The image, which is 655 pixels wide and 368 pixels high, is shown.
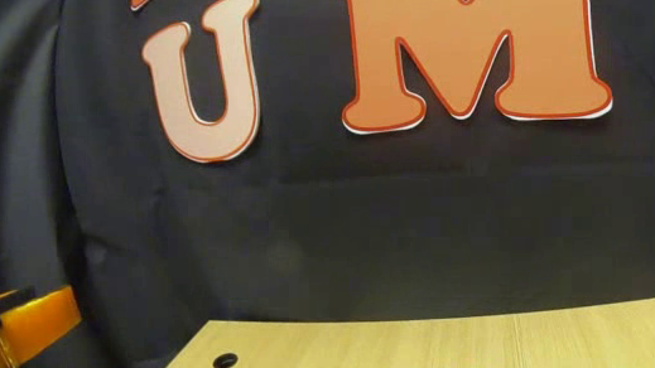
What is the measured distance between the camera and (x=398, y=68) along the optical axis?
1.693ft

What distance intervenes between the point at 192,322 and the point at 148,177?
366 mm

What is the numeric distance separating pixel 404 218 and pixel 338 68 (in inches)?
10.57

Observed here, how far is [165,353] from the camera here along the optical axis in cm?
90.3

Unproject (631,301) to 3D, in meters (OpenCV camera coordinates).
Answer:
(0.503, 0.225, 0.513)

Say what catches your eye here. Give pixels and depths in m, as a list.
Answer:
- wooden table [466,353]: 0.557 m

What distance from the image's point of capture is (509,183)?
1.691 ft

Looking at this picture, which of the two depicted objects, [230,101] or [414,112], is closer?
[414,112]

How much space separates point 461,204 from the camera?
556mm

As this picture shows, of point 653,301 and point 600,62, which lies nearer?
point 600,62

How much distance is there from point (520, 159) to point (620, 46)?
22.4 cm

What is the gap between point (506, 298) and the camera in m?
0.593

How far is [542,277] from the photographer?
0.554 m

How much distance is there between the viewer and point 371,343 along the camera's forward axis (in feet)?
2.187

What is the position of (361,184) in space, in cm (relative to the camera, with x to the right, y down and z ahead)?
(5.1, 0.1, 60.5)

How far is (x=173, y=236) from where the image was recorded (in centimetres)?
78.7

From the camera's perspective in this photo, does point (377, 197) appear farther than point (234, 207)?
No

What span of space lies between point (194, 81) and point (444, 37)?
0.416m
